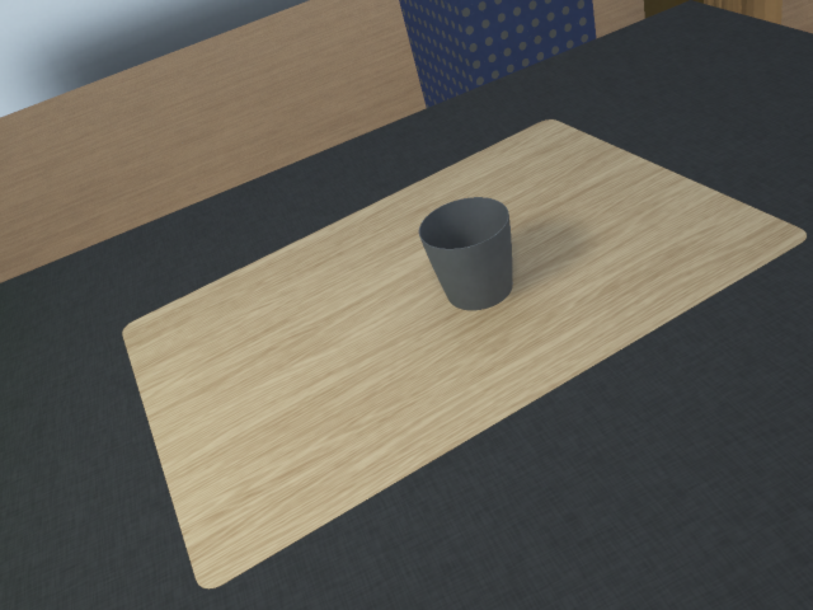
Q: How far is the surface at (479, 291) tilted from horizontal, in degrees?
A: 82°
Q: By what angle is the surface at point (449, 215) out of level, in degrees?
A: 85°
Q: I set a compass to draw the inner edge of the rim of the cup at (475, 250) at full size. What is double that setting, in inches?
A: 4 inches
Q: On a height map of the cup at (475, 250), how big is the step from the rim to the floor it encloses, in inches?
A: 3 inches
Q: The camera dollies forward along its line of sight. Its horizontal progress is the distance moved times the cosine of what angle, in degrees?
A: 37°
